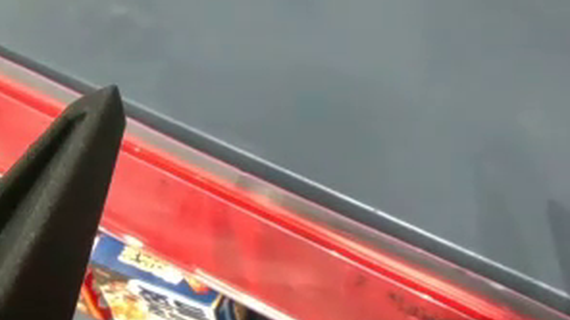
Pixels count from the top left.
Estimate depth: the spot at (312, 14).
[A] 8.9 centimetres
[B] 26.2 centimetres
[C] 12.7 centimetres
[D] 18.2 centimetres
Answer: [B] 26.2 centimetres
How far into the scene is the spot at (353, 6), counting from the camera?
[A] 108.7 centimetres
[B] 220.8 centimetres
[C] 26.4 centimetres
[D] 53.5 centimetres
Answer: [C] 26.4 centimetres
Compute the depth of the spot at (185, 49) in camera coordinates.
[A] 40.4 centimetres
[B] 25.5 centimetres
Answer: [B] 25.5 centimetres
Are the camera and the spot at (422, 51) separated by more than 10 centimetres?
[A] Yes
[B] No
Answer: [A] Yes
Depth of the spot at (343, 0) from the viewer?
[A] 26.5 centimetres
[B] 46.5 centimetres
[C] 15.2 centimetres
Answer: [A] 26.5 centimetres
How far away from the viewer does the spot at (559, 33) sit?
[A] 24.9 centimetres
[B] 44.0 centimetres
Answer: [A] 24.9 centimetres
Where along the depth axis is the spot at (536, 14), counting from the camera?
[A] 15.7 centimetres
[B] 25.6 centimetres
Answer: [B] 25.6 centimetres
